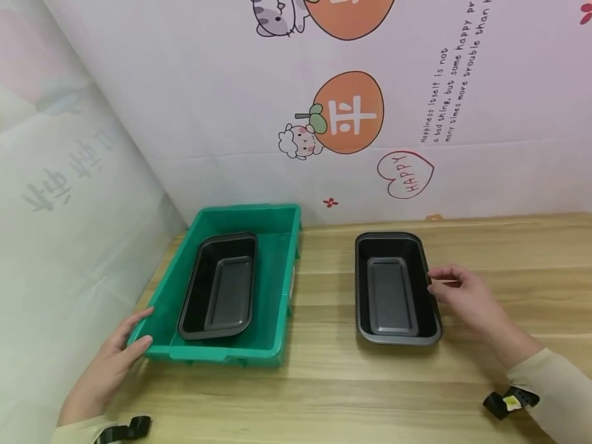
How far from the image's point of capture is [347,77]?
46.6cm

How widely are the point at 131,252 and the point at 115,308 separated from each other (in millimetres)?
127

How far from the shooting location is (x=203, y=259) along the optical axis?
0.654 metres

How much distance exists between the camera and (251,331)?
1.778ft

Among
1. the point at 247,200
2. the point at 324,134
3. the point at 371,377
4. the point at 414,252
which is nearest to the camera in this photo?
the point at 371,377

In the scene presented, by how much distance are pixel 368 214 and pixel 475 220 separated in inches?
9.53

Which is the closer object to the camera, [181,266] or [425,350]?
[425,350]

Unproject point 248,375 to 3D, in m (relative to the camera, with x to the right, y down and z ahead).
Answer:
(-0.078, 0.281, 0.486)

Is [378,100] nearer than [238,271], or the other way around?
[378,100]

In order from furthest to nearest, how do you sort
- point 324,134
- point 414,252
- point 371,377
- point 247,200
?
point 247,200
point 414,252
point 324,134
point 371,377

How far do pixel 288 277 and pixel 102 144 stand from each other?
42.6cm

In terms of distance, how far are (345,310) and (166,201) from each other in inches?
20.09

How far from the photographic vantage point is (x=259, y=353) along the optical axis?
0.420 m

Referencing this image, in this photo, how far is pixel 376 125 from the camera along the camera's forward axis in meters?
0.525

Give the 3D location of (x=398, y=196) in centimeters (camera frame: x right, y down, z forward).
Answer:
(22.8, -6.3, 64.5)

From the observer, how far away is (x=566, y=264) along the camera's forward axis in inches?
22.13

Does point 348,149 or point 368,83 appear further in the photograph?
point 348,149

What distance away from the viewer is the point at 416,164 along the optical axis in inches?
22.76

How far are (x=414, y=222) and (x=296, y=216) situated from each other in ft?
0.944

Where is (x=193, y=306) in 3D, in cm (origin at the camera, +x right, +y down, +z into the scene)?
(-20.1, 18.5, 58.3)

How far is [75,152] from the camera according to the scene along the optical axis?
479mm

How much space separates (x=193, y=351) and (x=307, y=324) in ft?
0.668

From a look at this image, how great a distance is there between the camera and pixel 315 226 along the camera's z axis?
2.409 ft
